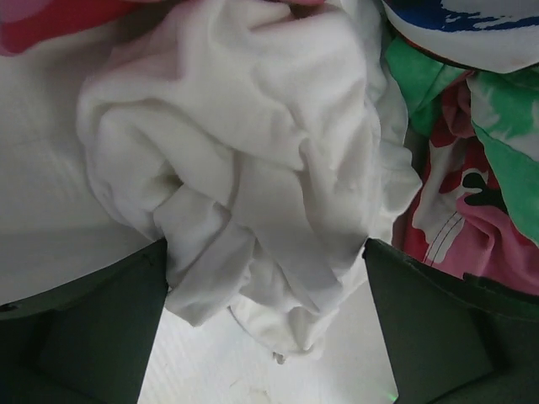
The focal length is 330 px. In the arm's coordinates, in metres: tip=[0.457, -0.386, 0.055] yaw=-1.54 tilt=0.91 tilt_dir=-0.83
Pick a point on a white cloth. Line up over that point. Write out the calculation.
White cloth: pixel (253, 168)
Spot straight below the gripper: (268, 245)
Error right in the image ≈ -0.015 m
Error up in the image ≈ 0.039 m
Image right, in the arm's axes = (cos(yaw), sin(yaw)) = (cos(-1.54), sin(-1.54)) = (0.031, -1.000)
Image up, in the arm's axes = (-sin(yaw), cos(yaw)) = (1.000, 0.031)
Move = error right × image right + error up × image up = -0.015 × (0.031, -1.000) + 0.039 × (1.000, 0.031) = (0.039, 0.016) m
Goal = tip + move = (0.457, -0.386) + (0.039, 0.016) = (0.496, -0.370) m
Length of the move = √(0.039² + 0.016²) = 0.042 m
Lined up to begin with (within 0.02 m)? 0.042 ≥ 0.02, so no
